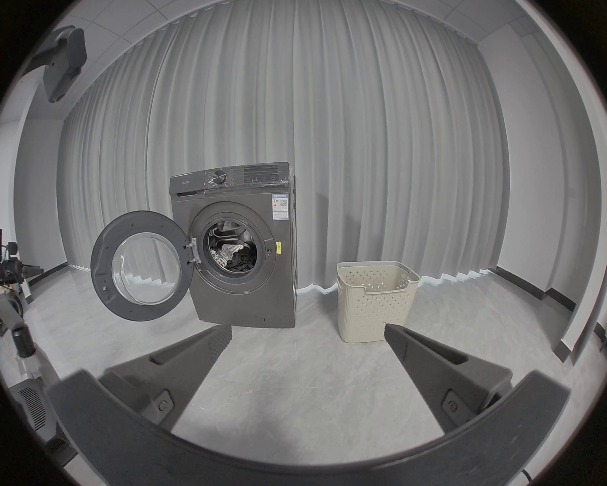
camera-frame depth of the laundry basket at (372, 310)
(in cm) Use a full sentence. From where the picture was taken, the laundry basket at (372, 310) is about 67.0 cm away.
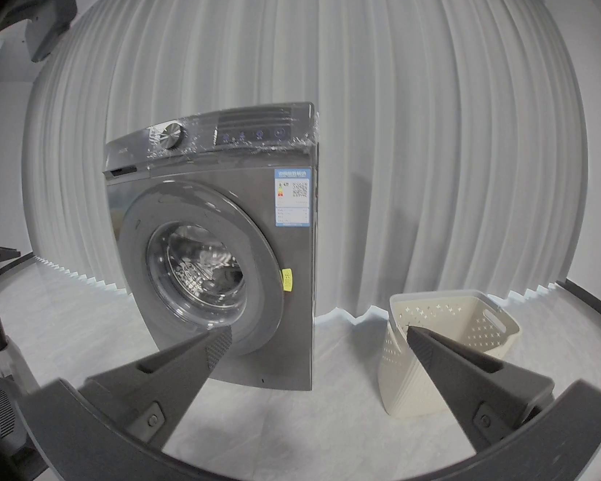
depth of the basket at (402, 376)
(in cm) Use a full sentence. From where the picture was taken, the basket at (402, 376) is about 38.0 cm away.
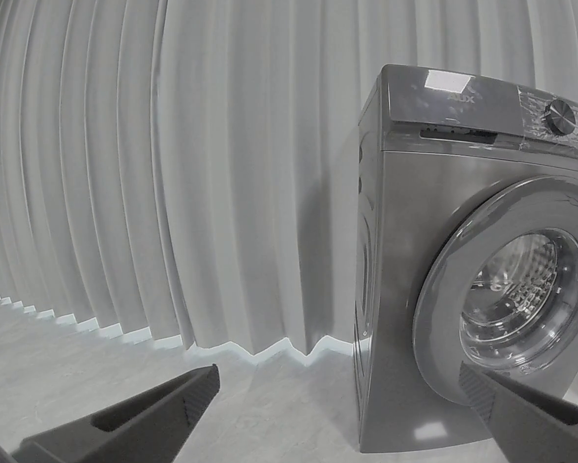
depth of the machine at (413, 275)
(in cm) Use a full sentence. From where the picture was taken, the machine at (413, 275) is about 36.1 cm away.
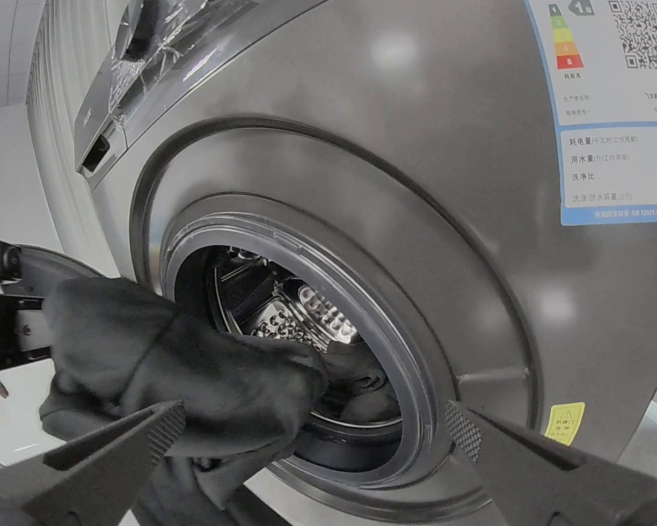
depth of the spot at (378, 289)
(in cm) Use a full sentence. From where the picture was taken, the spot at (378, 289) is about 15.8 cm away.
